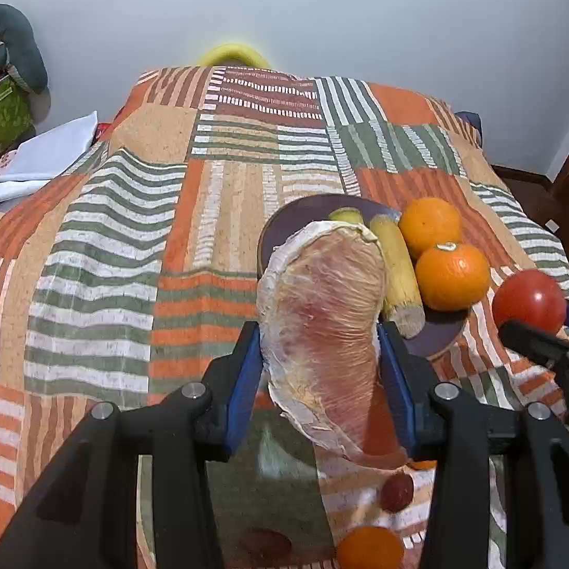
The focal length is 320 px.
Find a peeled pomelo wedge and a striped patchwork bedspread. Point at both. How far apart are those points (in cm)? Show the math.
Peeled pomelo wedge: at (322, 283), depth ≈ 9.9 cm
Striped patchwork bedspread: at (106, 288), depth ≈ 21.2 cm
Gap across the image ≈ 17.4 cm
Depth gap = 21.2 − 9.9 = 11.3 cm
Distance = √(gap across the image² + depth gap²) = √(17.4² + 11.3²) = 20.7 cm
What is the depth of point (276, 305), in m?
0.103
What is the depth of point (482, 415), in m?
0.064
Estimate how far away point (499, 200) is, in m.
0.445
